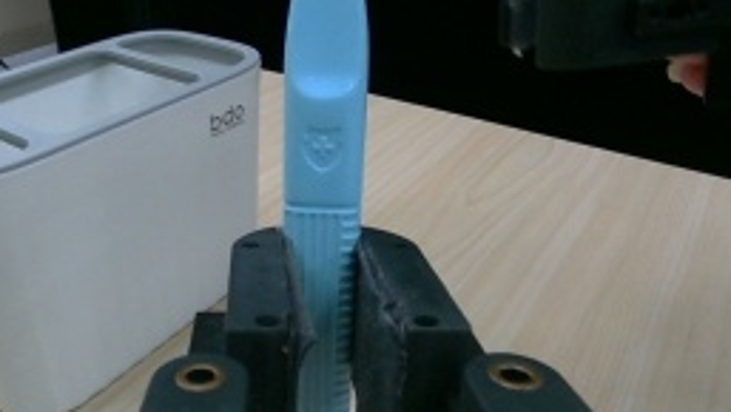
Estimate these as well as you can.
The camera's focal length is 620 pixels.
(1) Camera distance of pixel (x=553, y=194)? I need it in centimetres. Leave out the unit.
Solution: 41
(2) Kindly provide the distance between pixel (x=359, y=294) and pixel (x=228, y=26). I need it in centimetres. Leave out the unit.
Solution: 125
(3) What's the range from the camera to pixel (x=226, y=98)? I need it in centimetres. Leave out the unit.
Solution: 24
